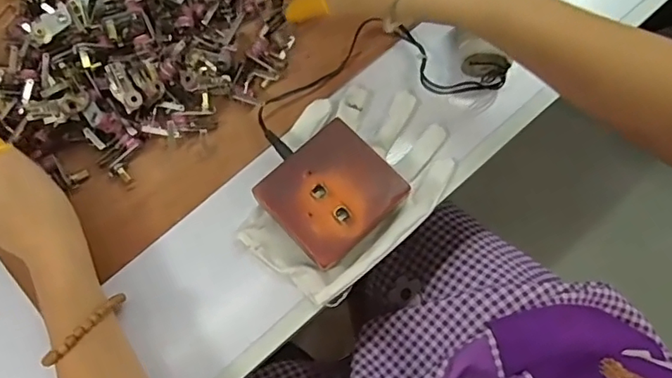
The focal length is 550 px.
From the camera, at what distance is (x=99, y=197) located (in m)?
0.41

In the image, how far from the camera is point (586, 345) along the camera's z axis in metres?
0.46

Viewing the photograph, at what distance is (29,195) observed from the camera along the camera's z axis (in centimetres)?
36.1

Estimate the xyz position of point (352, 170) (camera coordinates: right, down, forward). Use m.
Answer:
(0.012, -0.013, 0.386)

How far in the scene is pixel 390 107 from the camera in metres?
0.44

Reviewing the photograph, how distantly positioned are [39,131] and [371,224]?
0.25 m

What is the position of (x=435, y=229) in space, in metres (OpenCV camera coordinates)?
(0.102, 0.041, 0.570)

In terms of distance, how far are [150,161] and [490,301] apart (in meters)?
0.32

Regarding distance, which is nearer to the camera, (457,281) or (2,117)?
(2,117)

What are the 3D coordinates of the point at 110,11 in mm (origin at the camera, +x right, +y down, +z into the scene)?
(-175, -137, 426)

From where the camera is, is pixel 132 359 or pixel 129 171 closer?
pixel 132 359

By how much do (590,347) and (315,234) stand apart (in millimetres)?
260

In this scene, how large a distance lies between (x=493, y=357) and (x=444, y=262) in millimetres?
109

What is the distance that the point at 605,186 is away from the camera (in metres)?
0.74

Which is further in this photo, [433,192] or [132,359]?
[433,192]

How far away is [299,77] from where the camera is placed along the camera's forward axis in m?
0.44

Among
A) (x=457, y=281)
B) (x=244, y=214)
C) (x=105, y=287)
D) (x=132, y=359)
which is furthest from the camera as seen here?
(x=457, y=281)

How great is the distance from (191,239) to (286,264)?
2.99 inches

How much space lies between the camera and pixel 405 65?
0.45 meters

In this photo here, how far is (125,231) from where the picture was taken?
40.5 centimetres

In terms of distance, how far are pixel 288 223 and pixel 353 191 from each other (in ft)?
0.17

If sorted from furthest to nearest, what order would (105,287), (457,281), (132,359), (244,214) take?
(457,281), (244,214), (105,287), (132,359)

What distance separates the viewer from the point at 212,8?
44.2 cm
